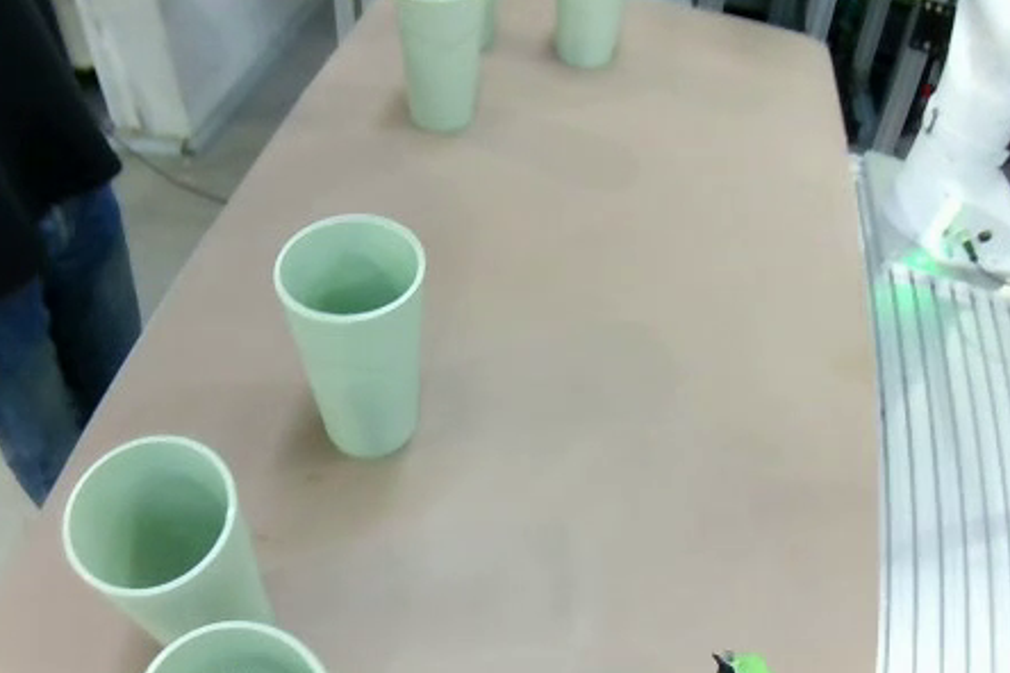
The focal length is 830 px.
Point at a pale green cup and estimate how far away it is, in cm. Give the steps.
Position in the image: (346, 271)
Edge pixels: (292, 333), (419, 338)
Size in the image = √((419 − 292)² + (338 − 333)²) = 127 px
Real size ≈ 7.7 cm
Distance = focal length × real size / size in the image = 830 × 7.7 / 127 = 50.3 cm
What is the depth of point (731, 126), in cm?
82.2
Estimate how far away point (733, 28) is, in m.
0.956
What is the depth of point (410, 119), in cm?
82.1
